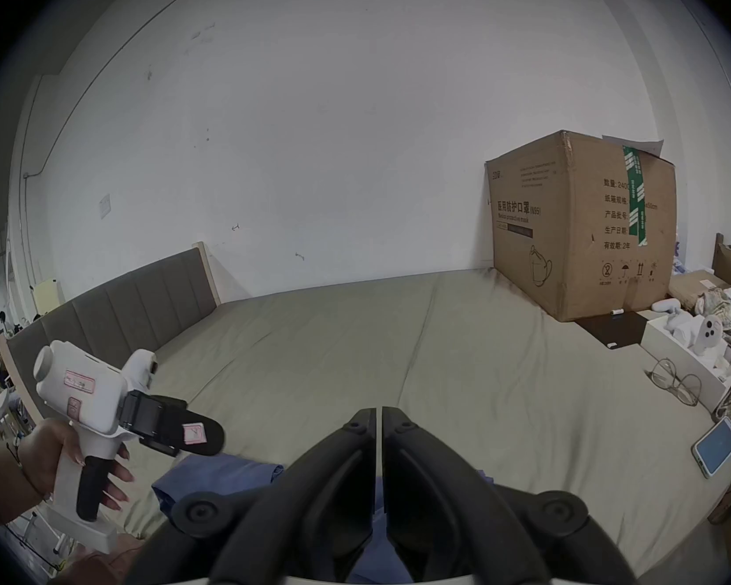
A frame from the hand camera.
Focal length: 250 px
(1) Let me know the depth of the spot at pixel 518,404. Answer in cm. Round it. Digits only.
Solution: 33
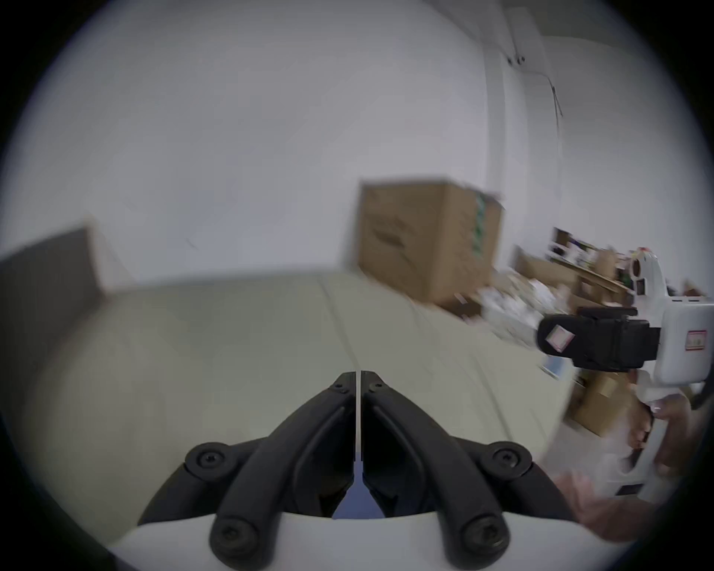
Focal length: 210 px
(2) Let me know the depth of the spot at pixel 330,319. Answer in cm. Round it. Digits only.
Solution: 66
